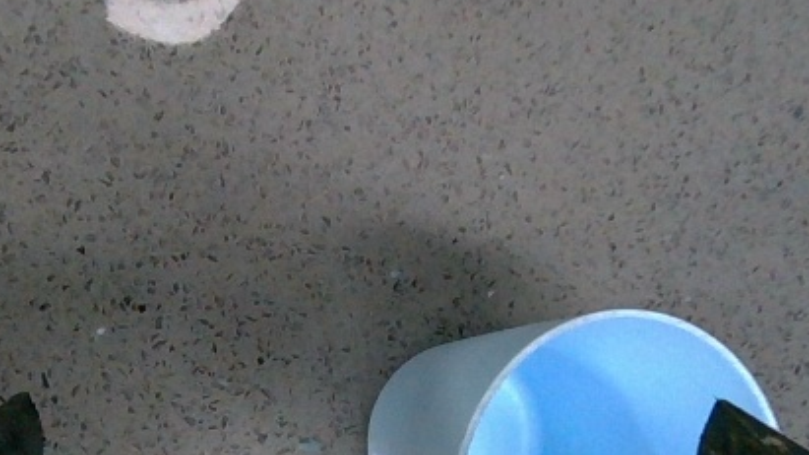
How far forward until the jaws are level with the blue cup at (534,450) in cm? A rough figure will do.
10 centimeters.
How far does the blue cup at (534,450) sit to either side of the jaws in cm? A rough figure will do.
Right by 6 centimeters.
vertical distance from gripper axis to the blue cup at (534,450) (tool frame) in cm? A rough figure will do.
Down by 9 centimeters.
